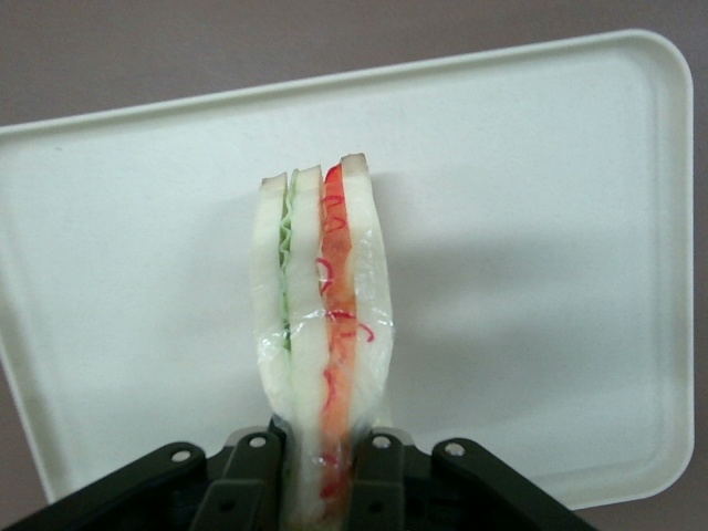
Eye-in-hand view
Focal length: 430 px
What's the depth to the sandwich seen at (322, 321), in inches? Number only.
5.3
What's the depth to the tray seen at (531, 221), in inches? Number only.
9.2
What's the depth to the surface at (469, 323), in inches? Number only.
9.6
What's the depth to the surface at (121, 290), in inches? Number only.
9.2
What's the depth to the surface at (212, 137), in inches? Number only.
8.7
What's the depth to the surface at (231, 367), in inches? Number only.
9.6
